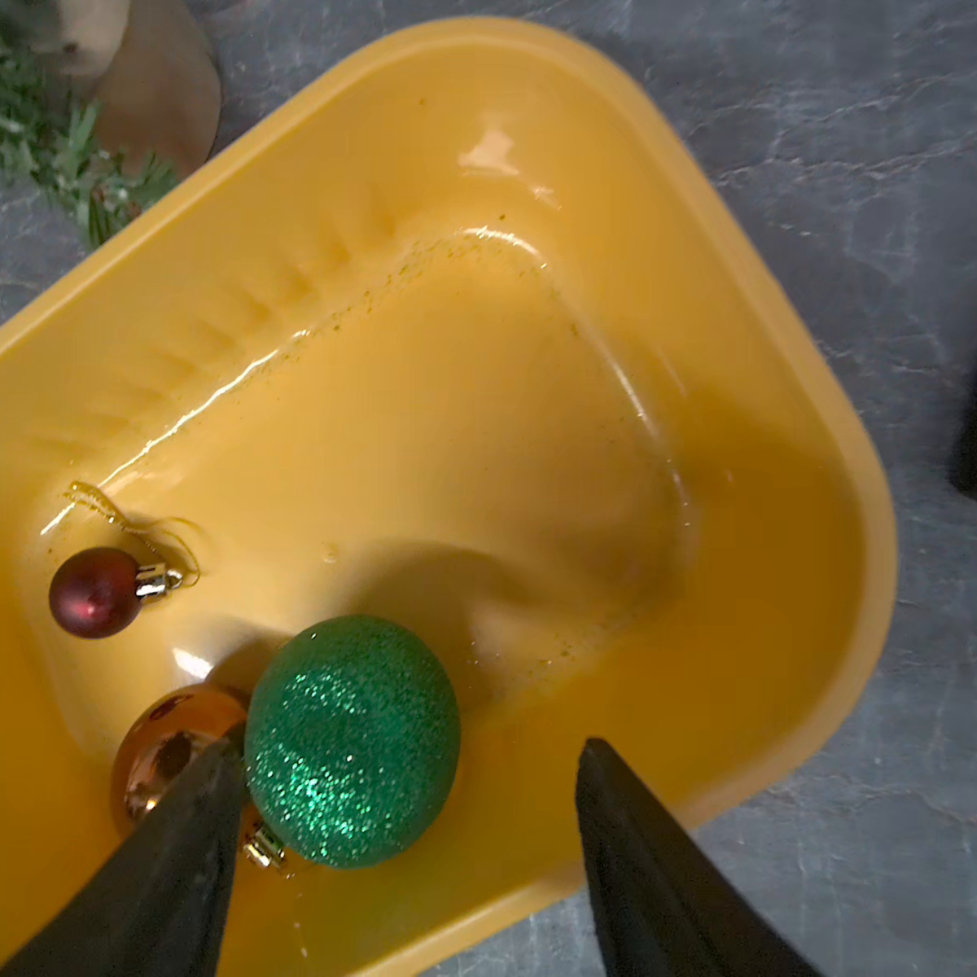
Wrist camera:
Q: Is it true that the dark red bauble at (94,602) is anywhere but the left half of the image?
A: no
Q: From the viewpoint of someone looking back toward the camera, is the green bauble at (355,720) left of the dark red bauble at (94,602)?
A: yes
